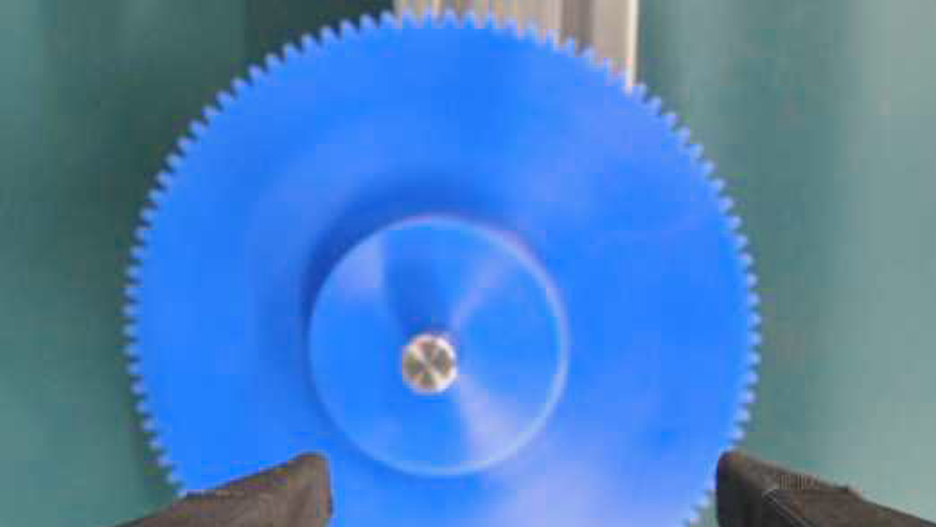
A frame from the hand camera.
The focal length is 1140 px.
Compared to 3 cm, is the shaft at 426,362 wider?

no

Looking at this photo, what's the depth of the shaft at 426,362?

Somewhere near 256 mm.

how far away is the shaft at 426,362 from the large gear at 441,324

I'd say 17 mm.

